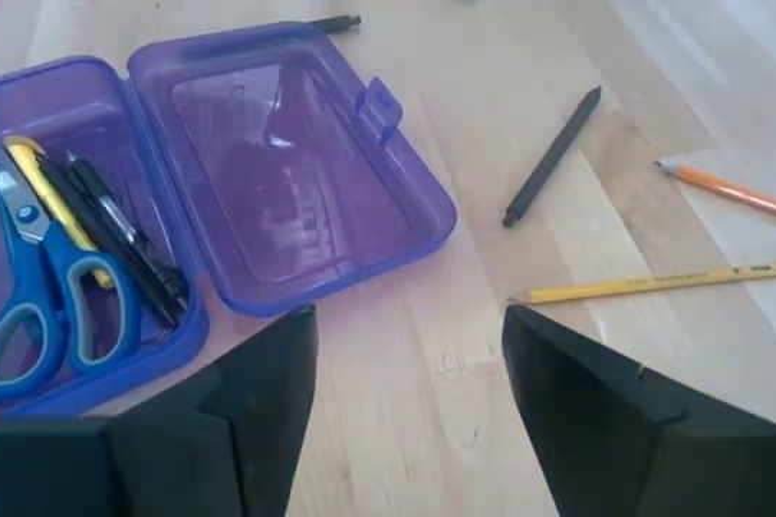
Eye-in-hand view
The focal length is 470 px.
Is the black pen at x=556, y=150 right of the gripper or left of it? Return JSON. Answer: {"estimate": "right"}
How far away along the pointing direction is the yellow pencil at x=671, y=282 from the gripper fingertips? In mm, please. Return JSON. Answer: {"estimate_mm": 142}
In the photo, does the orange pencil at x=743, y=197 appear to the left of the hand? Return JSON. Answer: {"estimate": false}
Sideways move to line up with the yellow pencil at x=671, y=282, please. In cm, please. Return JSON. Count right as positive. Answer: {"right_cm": 15.8}
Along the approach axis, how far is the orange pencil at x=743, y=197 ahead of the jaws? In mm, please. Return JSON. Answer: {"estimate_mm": 190}
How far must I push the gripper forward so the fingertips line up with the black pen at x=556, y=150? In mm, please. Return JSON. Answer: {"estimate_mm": 216}
